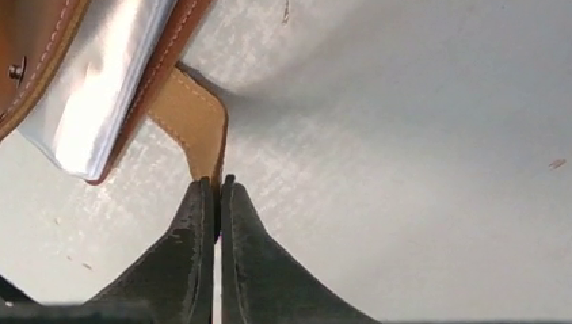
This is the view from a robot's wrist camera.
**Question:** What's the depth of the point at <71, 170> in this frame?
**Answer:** 18.2cm.

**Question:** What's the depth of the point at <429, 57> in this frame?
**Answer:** 14.3cm.

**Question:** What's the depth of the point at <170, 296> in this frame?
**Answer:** 7.8cm.

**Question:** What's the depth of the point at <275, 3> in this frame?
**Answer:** 14.7cm.

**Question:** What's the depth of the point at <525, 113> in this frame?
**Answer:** 14.4cm.

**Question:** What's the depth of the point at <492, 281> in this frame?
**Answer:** 17.8cm.

